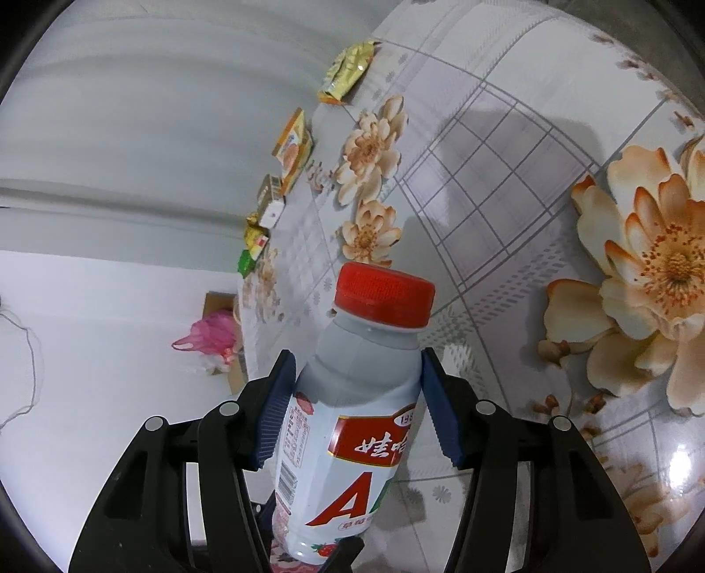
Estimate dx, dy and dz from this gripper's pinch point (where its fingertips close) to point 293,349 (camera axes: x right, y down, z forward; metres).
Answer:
(-0.086, 0.036, 0.206)

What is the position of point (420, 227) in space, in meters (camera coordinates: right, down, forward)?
(0.042, -0.046, 0.184)

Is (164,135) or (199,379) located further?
(199,379)

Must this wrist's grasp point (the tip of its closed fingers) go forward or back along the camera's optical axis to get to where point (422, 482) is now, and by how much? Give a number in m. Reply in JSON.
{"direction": "forward", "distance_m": 0.027}

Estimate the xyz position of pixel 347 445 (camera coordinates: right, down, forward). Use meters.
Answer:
(-0.005, 0.056, 0.089)

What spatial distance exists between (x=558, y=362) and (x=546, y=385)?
14mm

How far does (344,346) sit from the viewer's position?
100 mm

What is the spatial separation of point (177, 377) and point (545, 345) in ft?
5.593

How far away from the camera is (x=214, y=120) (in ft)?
2.441

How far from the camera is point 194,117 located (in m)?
0.697

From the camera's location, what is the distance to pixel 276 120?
0.838m

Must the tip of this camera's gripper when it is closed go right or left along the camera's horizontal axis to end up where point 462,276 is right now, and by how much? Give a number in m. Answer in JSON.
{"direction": "right", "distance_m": 0.060}

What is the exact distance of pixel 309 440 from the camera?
0.095 meters

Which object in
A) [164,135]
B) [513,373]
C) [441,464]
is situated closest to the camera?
[513,373]

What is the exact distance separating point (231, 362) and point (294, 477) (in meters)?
1.340

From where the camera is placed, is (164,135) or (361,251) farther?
(164,135)

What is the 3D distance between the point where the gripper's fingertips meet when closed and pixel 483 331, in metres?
0.070

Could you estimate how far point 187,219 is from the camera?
106.7 centimetres

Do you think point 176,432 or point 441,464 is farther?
point 441,464

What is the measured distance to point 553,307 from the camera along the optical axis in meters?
0.104

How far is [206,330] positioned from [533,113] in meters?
1.433

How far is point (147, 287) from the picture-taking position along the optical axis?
1022 mm

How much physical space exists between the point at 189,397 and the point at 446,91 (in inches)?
67.17

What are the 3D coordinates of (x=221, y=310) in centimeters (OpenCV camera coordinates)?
(-73.6, 9.4, 130.9)

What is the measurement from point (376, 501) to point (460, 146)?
21.0 centimetres

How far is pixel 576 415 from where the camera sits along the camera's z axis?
0.087 meters

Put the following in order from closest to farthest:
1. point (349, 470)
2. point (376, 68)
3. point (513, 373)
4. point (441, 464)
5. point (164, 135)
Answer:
point (349, 470) < point (513, 373) < point (441, 464) < point (376, 68) < point (164, 135)
